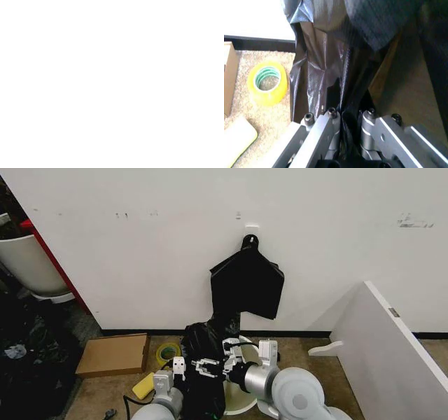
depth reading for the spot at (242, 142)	12.4 inches
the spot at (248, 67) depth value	17.3 inches
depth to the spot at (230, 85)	14.9 inches
